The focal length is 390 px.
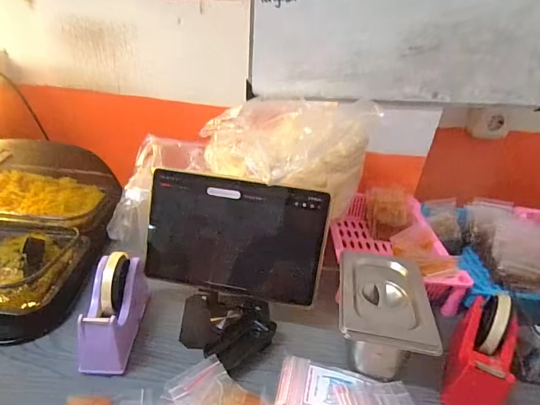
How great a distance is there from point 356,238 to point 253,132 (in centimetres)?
32.0

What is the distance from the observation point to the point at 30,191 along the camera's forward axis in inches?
30.65

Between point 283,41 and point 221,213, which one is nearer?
point 221,213

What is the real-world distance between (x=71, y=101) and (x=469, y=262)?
100.1 cm

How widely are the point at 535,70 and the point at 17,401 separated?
0.976m

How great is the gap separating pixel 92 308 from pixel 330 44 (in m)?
0.621

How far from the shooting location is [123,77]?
3.301 feet

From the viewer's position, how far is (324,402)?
45.3 centimetres

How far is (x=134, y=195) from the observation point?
627 mm

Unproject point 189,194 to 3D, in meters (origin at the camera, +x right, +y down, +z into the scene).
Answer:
(-0.117, -0.010, 0.550)

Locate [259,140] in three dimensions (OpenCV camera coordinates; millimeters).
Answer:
(-19, -97, 627)

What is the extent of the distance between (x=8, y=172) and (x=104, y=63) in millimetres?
366

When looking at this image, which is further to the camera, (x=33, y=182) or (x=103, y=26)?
(x=103, y=26)

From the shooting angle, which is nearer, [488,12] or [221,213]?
[221,213]

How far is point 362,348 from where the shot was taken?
506mm

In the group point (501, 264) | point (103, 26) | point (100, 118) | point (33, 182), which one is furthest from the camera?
point (100, 118)

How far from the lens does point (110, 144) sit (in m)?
1.055

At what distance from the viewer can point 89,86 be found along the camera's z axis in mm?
1037

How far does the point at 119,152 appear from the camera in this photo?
107.2 cm

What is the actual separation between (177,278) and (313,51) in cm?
49.9

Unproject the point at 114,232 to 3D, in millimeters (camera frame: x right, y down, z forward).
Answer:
(-295, 57, 710)

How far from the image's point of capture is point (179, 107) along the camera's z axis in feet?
3.489

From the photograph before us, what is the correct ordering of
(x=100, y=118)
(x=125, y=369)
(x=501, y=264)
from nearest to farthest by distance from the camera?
(x=125, y=369) → (x=501, y=264) → (x=100, y=118)
